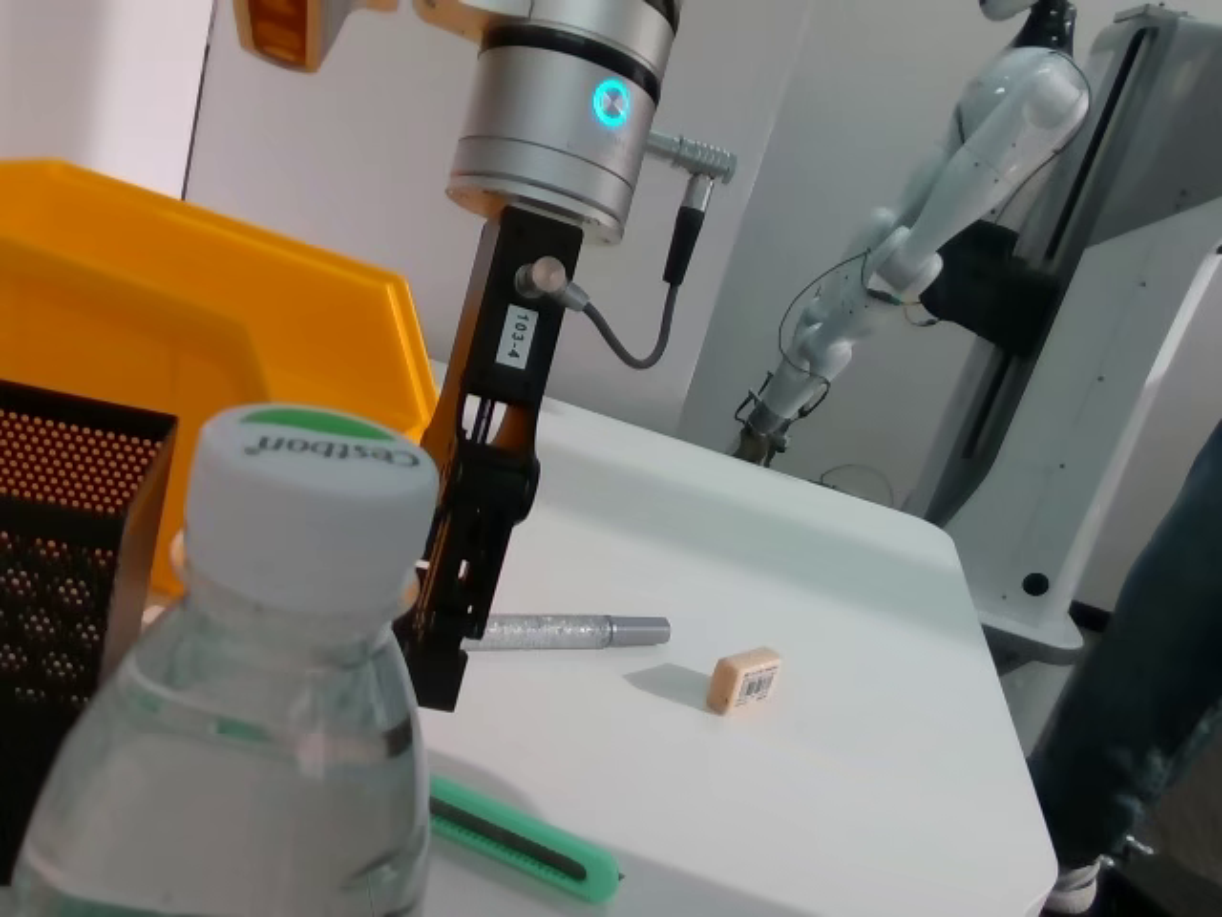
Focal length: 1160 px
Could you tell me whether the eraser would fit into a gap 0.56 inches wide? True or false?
False
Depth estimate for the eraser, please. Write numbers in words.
Nineteen inches
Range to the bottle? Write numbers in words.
Six inches
